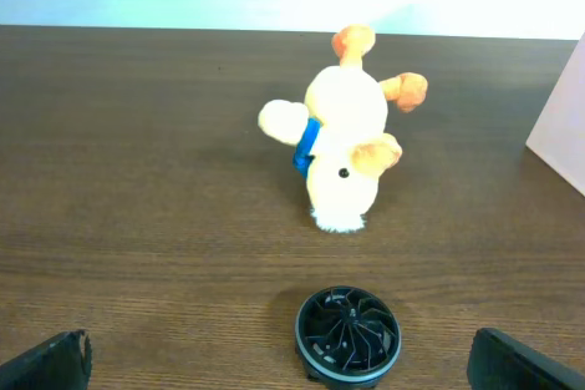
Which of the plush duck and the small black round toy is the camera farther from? plush duck
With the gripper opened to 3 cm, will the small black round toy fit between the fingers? no
